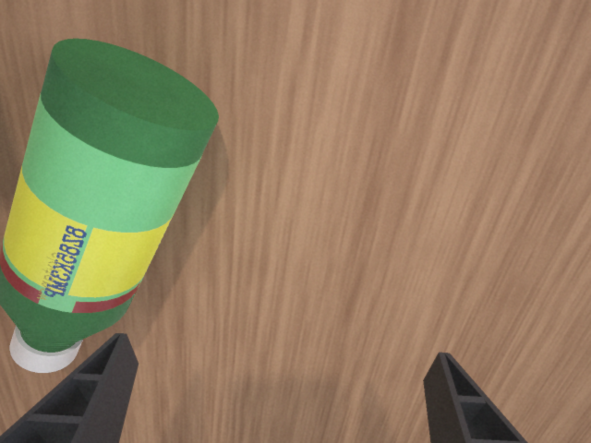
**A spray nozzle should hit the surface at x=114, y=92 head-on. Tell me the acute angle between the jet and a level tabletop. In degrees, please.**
0

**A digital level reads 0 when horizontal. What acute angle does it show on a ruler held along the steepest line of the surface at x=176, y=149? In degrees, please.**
47

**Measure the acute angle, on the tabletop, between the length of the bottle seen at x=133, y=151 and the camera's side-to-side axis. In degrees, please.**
61

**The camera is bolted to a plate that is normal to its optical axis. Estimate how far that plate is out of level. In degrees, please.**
32

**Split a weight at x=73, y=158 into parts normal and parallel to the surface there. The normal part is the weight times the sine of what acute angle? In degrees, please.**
77

